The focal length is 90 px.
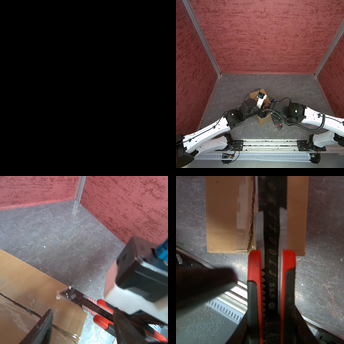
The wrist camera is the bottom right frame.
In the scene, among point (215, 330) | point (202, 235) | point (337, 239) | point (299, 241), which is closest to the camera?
point (299, 241)

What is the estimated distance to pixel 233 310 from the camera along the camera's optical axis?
13.12 inches

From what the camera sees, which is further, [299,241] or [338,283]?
[338,283]

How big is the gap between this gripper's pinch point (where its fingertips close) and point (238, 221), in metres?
0.11

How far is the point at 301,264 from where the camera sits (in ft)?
0.87

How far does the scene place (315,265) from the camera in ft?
0.84

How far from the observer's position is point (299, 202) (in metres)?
0.10

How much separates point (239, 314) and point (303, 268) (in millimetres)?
250

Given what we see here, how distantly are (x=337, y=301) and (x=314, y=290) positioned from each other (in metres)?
0.07

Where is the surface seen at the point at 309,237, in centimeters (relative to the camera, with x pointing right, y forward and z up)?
(13.9, 25.2, 5.9)

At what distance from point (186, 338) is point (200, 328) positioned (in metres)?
0.08

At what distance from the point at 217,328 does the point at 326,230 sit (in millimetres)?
456

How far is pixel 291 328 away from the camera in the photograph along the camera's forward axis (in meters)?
0.06

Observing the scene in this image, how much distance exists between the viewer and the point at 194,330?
37.9 centimetres

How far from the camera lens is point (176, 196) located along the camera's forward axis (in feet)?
1.11

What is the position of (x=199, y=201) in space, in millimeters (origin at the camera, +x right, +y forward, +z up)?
(-189, 321, 175)

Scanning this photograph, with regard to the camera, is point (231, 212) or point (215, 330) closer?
point (231, 212)

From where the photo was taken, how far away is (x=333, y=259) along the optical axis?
24.2 cm

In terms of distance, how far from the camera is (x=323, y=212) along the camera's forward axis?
0.772 ft

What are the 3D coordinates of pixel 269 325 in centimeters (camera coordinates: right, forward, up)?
(0.7, 6.6, -4.3)

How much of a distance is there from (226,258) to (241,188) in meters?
0.23

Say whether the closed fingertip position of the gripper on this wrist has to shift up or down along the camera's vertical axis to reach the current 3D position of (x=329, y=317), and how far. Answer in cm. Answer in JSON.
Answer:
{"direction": "down", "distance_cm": 11.1}

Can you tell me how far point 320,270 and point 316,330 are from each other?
0.18m

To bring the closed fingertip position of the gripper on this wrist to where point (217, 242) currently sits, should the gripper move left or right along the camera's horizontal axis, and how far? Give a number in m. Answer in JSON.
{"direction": "left", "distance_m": 0.066}

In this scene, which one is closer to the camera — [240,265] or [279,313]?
[279,313]

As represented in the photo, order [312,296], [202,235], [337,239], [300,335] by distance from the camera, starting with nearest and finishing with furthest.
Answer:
1. [300,335]
2. [337,239]
3. [312,296]
4. [202,235]

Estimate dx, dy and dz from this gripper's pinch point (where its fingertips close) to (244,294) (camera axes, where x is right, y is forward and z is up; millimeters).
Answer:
(-60, 225, -57)
